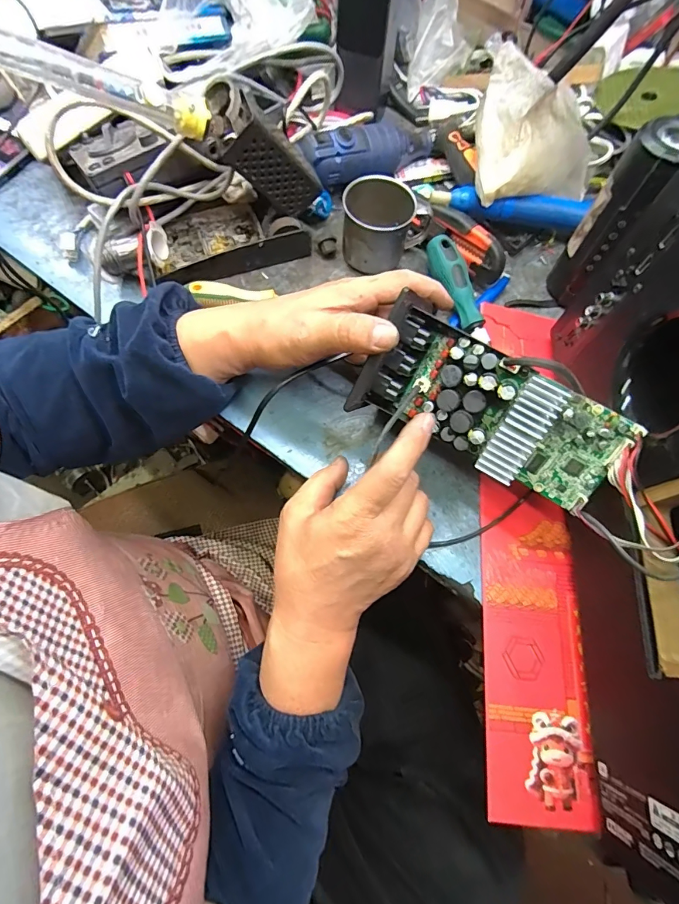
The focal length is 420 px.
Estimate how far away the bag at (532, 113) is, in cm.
40.0
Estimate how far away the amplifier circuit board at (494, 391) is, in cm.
29.4
